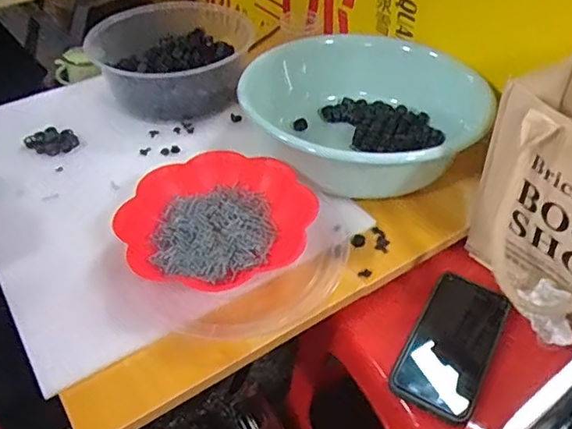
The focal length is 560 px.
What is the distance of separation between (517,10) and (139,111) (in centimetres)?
51.0

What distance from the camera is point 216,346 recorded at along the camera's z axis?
503 mm

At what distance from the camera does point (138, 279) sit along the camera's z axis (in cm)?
55.2

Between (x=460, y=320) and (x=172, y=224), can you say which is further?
(x=460, y=320)

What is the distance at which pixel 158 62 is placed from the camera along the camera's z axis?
854mm

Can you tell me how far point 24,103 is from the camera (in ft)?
2.737

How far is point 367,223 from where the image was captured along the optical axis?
0.637 m

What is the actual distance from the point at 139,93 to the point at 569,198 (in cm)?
53.2

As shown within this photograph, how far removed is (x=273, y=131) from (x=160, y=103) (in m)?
0.187

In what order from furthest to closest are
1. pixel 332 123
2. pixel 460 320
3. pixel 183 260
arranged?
pixel 332 123 > pixel 460 320 > pixel 183 260

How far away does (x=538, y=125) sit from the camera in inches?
19.01

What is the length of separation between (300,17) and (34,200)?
0.555 meters

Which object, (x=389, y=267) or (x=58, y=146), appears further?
(x=58, y=146)

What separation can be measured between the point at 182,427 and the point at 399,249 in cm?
40.3

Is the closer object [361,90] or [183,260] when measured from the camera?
[183,260]

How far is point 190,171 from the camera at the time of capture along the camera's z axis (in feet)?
2.147

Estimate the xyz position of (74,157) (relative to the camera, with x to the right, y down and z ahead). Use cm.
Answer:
(-27.5, -7.5, 73.9)

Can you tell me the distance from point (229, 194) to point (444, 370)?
365 mm

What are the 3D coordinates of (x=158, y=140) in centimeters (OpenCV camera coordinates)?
(-17.2, -10.0, 76.0)

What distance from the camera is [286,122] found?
732mm

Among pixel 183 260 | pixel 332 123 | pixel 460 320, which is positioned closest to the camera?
pixel 183 260

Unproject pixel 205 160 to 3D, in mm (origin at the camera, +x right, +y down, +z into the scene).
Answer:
(-94, -64, 663)

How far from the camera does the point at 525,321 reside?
54.7 cm
